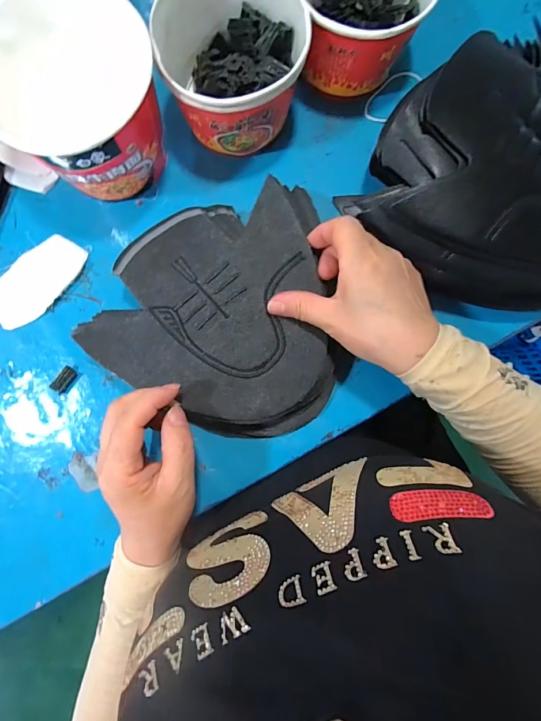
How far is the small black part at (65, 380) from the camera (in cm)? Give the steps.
Edges: (74, 368), (55, 392)
Physical size ≈ 2.9 cm
Size in the image = √((74 - 55)² + (392 - 368)²) = 31 px
Focal length ≈ 370 px
Depth = focal length · physical size / size in the image = 370 · 2.9 / 31 = 34.6 cm
